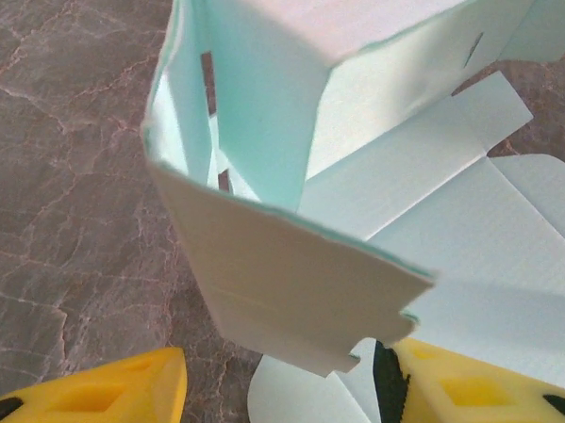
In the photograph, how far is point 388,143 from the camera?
0.701 ft

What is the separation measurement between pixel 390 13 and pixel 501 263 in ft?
0.566

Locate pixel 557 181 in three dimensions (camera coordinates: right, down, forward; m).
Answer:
(0.169, -0.018, 0.229)

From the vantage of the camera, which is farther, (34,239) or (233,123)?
(34,239)

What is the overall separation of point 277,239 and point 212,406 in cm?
10.4

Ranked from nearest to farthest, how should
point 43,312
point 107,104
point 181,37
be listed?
point 181,37 < point 43,312 < point 107,104

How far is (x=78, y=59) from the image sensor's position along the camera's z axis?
0.185m

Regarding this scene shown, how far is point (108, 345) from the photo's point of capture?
5.13 inches

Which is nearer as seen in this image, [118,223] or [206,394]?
[206,394]

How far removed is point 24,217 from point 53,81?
2.86 inches

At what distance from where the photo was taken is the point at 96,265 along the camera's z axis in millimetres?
142

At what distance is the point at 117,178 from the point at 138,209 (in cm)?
1.8

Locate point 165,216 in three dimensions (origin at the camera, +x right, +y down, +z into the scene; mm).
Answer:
(-50, 2, 159)

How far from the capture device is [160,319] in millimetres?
139

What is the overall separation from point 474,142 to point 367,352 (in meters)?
0.153

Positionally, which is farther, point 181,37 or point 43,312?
point 43,312

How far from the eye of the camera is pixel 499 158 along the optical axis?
0.229 m

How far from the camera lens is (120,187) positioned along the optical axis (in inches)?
6.26

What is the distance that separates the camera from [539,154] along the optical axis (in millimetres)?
247

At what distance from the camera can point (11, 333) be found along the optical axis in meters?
0.124

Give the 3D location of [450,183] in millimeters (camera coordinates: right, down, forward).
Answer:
(95, -16, 211)

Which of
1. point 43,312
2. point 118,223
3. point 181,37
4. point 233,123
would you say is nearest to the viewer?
point 181,37

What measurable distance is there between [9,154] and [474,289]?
0.221m
